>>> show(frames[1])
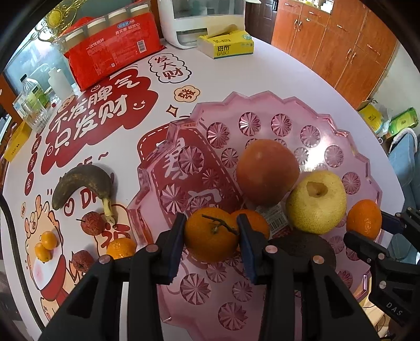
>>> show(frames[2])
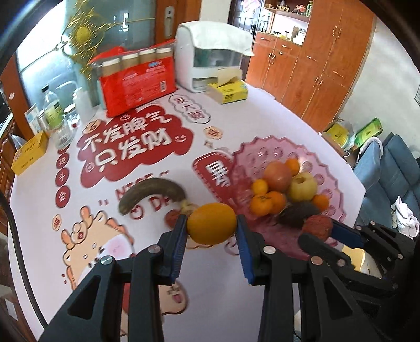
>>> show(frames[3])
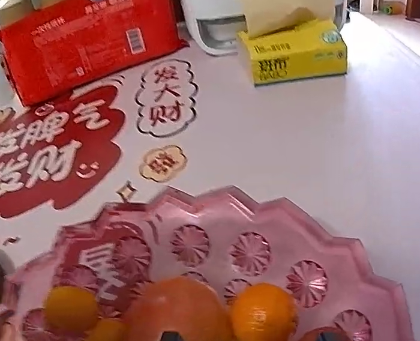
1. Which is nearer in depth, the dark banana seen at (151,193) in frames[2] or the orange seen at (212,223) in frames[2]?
the orange
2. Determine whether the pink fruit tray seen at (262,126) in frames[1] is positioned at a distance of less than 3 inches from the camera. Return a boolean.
false
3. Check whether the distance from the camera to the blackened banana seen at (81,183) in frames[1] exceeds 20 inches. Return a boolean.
false
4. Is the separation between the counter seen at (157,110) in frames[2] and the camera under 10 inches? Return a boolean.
false
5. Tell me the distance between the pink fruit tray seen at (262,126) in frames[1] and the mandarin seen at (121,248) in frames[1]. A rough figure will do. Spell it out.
eight inches
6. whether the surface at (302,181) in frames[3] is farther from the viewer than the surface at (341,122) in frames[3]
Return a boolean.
false
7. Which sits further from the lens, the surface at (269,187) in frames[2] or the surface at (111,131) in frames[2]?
the surface at (111,131) in frames[2]
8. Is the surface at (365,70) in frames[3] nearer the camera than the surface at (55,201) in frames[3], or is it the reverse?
the surface at (55,201) in frames[3]
